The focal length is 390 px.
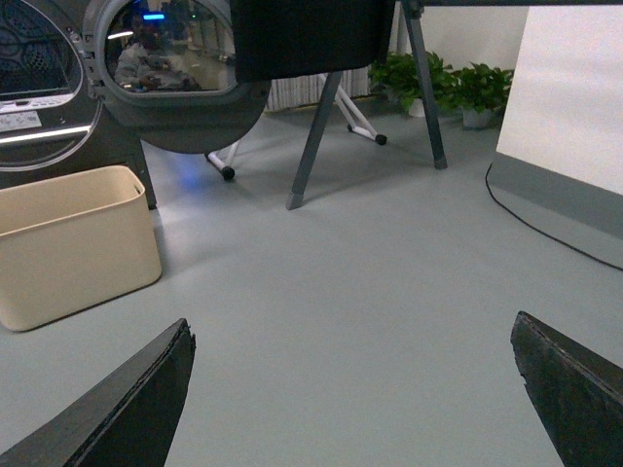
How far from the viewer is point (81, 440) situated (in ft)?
0.20

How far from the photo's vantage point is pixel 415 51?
4.806 ft

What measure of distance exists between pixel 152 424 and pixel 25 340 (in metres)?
0.96

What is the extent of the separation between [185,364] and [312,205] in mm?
1246

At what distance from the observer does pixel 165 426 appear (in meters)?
0.09

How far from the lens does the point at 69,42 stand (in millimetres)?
1041

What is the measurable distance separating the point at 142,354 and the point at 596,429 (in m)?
0.09

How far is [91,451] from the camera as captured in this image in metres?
0.06

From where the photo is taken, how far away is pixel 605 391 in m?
0.07

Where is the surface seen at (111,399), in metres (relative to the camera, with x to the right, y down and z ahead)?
(-0.037, 0.030, 0.071)

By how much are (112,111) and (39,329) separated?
0.64 meters

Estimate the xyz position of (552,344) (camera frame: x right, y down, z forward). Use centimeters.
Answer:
(5.3, 2.3, 8.5)

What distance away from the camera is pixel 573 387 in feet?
0.26

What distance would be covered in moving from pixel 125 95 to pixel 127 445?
123.3 cm

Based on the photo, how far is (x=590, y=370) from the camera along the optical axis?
0.08m

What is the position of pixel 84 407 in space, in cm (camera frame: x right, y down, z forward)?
(-4.1, 3.1, 7.0)

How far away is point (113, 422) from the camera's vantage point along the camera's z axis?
67 millimetres
